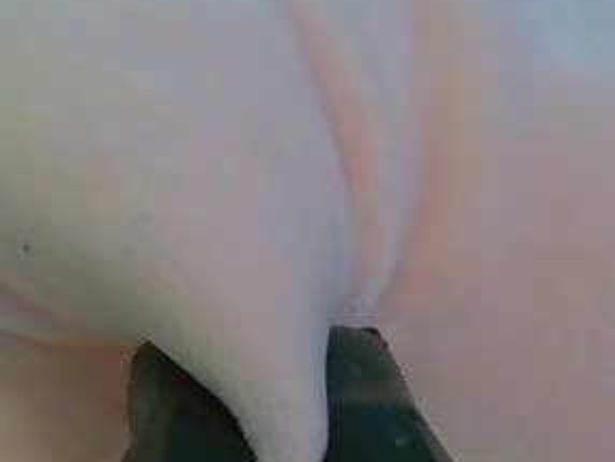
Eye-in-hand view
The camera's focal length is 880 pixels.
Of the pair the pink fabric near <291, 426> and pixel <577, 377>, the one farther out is pixel <577, 377>.
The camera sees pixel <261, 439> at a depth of 6.8 cm.
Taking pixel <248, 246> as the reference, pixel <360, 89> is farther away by 4.7 cm.
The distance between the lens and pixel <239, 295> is 7.4 cm.
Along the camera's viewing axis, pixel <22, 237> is 10.2 cm out.
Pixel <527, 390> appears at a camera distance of 11.6 cm.
